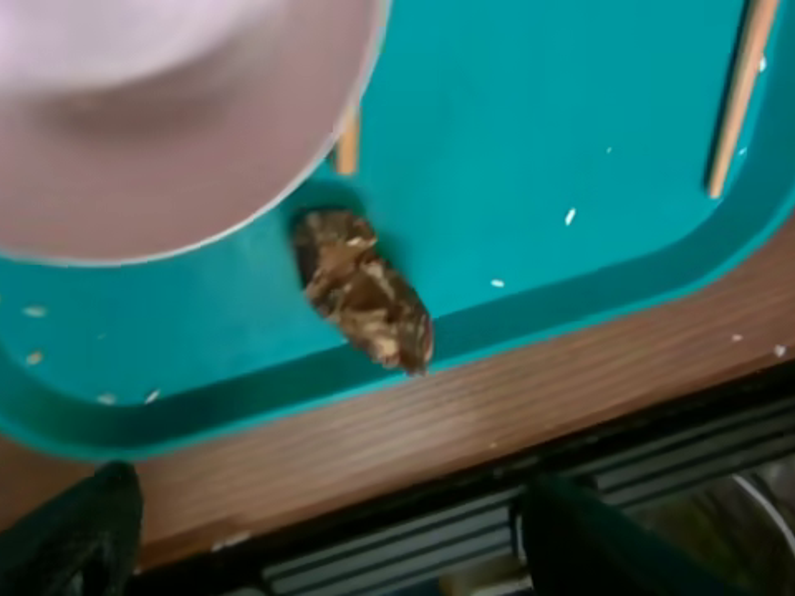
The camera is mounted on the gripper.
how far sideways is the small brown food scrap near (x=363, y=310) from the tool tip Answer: Right: 10 mm.
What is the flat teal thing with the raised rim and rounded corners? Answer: It is a serving tray.
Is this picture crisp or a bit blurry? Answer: A bit blurry
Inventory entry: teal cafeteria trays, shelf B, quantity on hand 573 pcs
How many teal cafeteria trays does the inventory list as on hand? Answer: 573 pcs
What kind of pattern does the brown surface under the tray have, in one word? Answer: Woodgrain
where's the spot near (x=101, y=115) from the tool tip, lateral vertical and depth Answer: Left: 62 mm, up: 54 mm, forward: 79 mm.
